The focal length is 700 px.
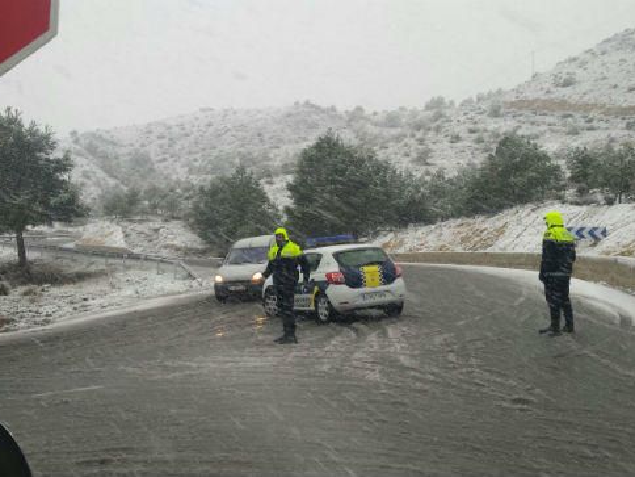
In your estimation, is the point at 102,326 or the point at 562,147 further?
the point at 562,147

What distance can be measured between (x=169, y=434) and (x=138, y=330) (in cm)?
892

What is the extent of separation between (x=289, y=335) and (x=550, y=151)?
57.9 meters

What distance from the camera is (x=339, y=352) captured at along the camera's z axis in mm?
10277

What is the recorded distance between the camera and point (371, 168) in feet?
170

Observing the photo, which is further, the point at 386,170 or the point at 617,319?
the point at 386,170

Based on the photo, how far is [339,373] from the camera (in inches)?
337

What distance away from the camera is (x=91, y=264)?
45.3 metres

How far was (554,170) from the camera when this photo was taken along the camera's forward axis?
1765 inches

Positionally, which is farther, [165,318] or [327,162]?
[327,162]

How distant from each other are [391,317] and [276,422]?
28.3 ft

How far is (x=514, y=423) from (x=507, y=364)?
2.91 metres

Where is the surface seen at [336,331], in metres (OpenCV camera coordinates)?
(0.34, 1.69, 12.81)

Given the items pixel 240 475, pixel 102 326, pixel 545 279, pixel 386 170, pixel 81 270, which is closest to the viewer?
pixel 240 475

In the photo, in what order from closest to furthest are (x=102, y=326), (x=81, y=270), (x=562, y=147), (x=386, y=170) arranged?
(x=102, y=326) < (x=81, y=270) < (x=386, y=170) < (x=562, y=147)

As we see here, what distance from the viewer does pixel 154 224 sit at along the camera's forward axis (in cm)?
7140

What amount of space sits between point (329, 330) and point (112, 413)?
22.2ft

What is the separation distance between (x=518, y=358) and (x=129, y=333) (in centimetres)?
788

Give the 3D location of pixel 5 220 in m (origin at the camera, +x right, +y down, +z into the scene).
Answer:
(-17.27, -1.02, 38.16)

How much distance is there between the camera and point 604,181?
35.7 metres

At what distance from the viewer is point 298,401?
277 inches

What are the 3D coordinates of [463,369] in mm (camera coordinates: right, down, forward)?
(1753, 1577, 8585)

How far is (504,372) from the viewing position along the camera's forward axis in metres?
8.36
